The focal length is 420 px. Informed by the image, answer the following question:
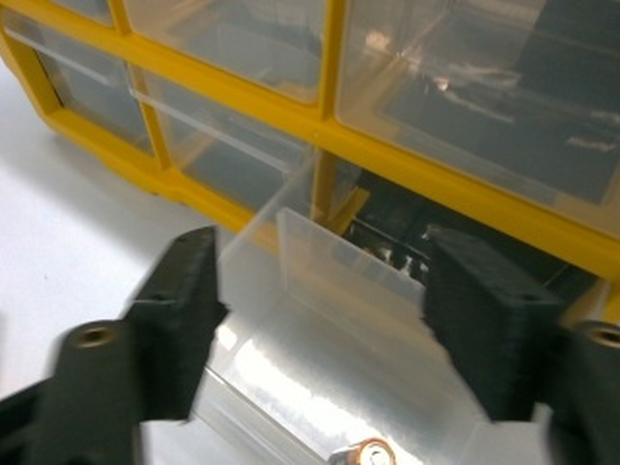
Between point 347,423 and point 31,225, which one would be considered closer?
point 347,423

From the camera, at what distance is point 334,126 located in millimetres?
172

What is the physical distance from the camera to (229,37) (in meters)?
0.176

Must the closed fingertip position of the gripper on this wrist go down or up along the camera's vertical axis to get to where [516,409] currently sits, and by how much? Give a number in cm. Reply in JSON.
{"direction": "down", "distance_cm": 2.6}

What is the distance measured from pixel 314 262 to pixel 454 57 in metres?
0.100

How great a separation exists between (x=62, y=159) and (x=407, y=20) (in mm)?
297

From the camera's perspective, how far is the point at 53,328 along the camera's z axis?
0.237 meters

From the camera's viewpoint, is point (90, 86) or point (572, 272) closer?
point (572, 272)

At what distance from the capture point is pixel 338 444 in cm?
20.6

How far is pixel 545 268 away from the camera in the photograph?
6.62 inches

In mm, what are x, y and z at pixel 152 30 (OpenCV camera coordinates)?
(-77, -99, 200)

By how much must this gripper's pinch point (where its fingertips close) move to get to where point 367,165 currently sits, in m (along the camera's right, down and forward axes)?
(0.021, -0.034, 0.060)

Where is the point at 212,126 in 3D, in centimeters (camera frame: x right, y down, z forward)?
(-4.9, -5.2, 20.7)

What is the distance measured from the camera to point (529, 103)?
0.128 meters

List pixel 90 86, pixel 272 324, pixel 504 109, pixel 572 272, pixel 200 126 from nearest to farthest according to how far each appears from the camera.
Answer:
pixel 504 109 → pixel 572 272 → pixel 200 126 → pixel 272 324 → pixel 90 86

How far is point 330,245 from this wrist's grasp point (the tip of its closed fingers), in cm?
5.8

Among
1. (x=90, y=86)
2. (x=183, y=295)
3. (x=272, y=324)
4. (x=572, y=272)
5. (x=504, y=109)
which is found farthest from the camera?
(x=90, y=86)

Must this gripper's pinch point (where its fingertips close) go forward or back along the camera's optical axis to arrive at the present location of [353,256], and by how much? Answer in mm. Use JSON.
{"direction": "forward", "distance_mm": 55}

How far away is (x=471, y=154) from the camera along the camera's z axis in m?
0.149

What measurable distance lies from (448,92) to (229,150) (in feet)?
0.430

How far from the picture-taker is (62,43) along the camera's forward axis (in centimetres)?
23.8

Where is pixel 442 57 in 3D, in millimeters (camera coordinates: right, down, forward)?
(41, -55, 133)

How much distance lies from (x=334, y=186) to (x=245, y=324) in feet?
0.316

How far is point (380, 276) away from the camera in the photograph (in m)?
0.167

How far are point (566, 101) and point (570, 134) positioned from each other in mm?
10

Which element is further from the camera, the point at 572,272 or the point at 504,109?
the point at 572,272

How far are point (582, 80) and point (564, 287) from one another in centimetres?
8.4
